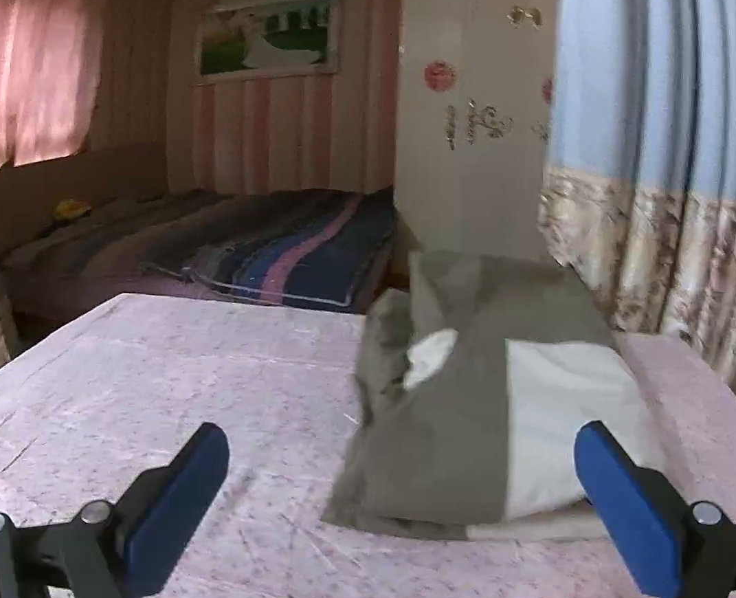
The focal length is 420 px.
Q: What distance separates the garment at (468,399) from the camera?
A: 30.7 centimetres
Q: 100 centimetres — is the spot at pixel (653,209) closer than that to the camera? Write 1 for yes and 0 for no.
A: 1
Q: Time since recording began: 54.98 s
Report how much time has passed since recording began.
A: 54.98 s have passed since recording began.
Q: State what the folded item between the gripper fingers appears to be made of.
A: It appears to be made of soft woven fabric.
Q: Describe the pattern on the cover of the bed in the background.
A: The bed cover has broad stripes in dark and muted colours, with a pink stripe among the blue ones.
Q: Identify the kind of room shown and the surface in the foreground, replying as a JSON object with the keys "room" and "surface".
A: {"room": "bedroom", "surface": "table with a pale pink speckled covering"}
